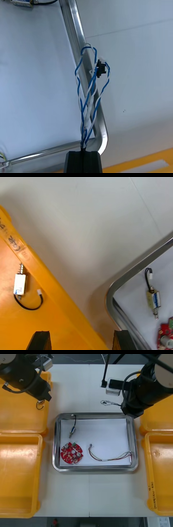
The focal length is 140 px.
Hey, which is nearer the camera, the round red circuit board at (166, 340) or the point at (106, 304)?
The point at (106, 304)

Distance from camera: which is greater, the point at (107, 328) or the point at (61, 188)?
The point at (107, 328)

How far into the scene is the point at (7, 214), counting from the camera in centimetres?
~20.0 centimetres

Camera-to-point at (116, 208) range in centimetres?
~22.7 centimetres

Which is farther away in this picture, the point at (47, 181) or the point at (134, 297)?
The point at (134, 297)

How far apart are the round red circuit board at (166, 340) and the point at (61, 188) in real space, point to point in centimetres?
~29.8 centimetres

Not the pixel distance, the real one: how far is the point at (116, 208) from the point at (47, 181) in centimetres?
~11.2 centimetres

